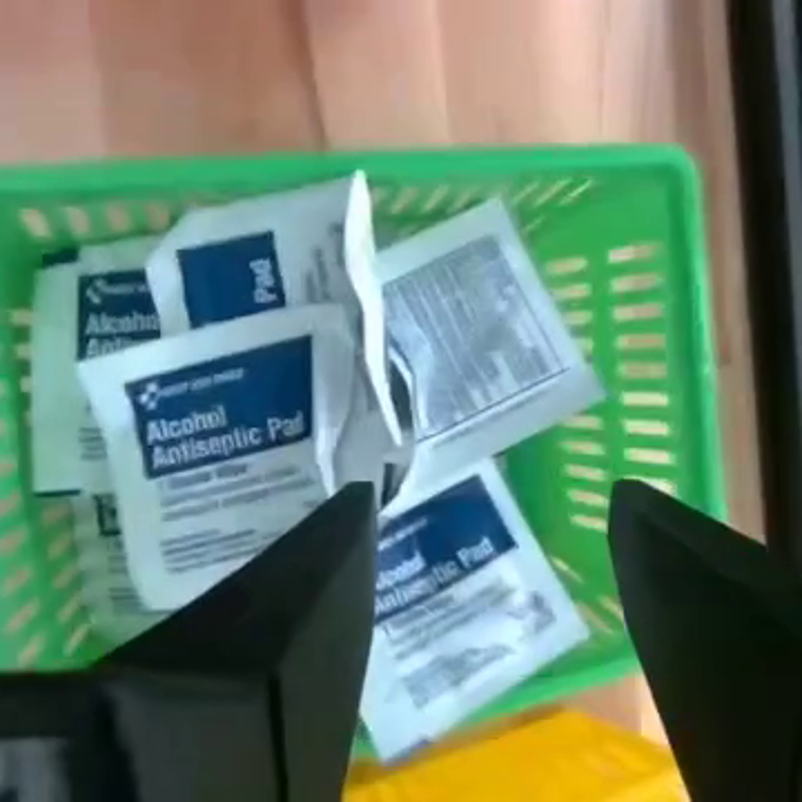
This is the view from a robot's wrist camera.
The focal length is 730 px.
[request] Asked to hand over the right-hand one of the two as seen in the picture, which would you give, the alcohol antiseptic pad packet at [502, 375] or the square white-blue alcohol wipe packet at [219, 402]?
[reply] the alcohol antiseptic pad packet
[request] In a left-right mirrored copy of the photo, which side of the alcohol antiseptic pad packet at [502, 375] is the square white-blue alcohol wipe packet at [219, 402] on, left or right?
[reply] right
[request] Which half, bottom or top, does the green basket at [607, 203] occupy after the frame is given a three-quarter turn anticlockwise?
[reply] bottom
